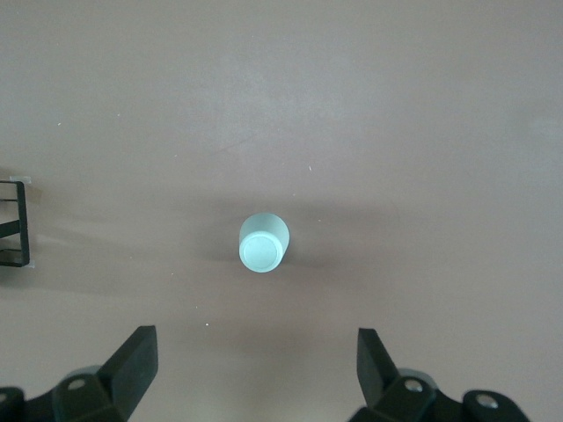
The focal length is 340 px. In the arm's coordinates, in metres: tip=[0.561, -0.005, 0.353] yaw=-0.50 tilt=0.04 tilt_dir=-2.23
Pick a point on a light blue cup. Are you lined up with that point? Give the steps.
Light blue cup: at (265, 233)
Where the gripper would land: (275, 216)
Error right in the image ≈ -0.012 m
Error up in the image ≈ -0.009 m
Image right, in the arm's axes = (cos(yaw), sin(yaw)) = (cos(-0.50), sin(-0.50)) = (0.878, -0.479)
Image up, in the arm's axes = (-sin(yaw), cos(yaw)) = (0.479, 0.878)
Move = error right × image right + error up × image up = -0.012 × (0.878, -0.479) + (-0.009) × (0.479, 0.878) = (-0.015, -0.002) m
Goal = tip + move = (0.561, -0.005) + (-0.015, -0.002) = (0.546, -0.007) m
Distance to move = √((-0.015)² + (-0.002)²) = 0.015 m
Lined up (within 0.02 m)? 0.015 < 0.02, so yes
